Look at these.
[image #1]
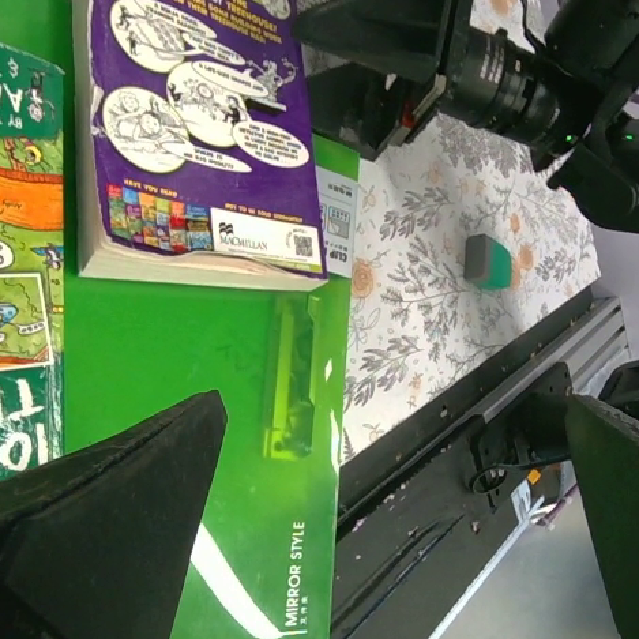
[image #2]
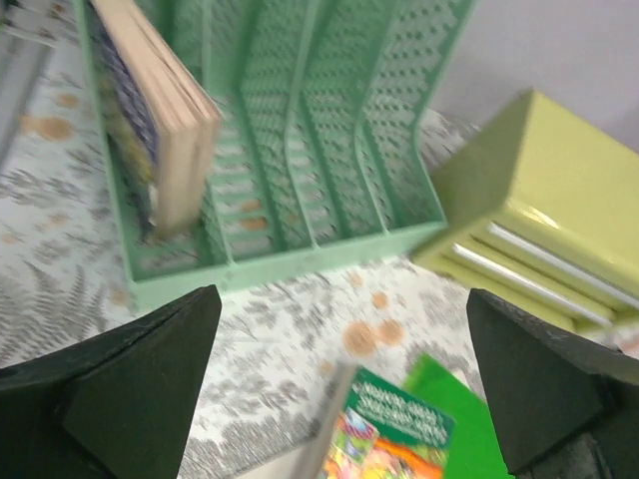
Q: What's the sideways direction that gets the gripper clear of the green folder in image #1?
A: right
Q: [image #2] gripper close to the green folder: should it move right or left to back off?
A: left
